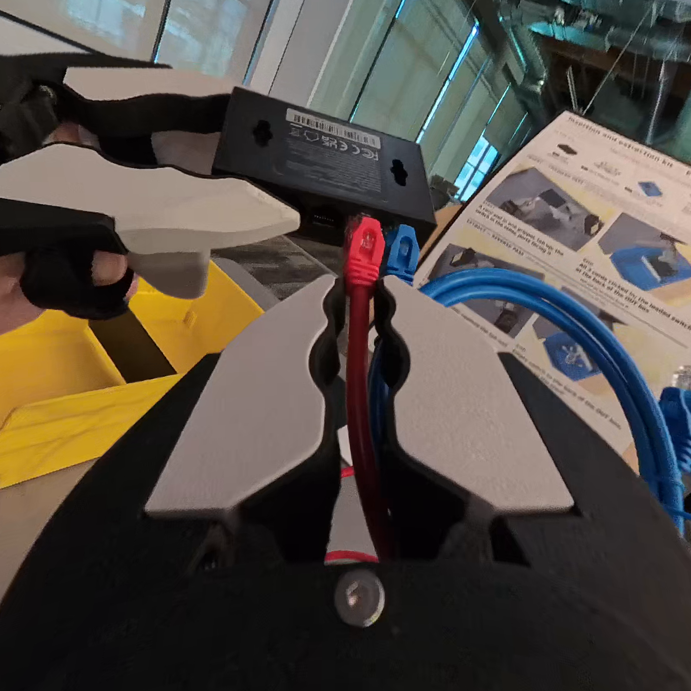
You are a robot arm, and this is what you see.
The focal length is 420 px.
[request] Can you tell how far the switch @ (324, 161) is from the camera?
[reply] ~153 millimetres.
[request] 70 millimetres — is the red plug @ (364, 240) closer than that to the camera? Write 1 for yes and 0 for no.
[reply] 0
[request] Estimate the distance between the camera and the blue plug @ (401, 248).
[reply] ~145 millimetres.
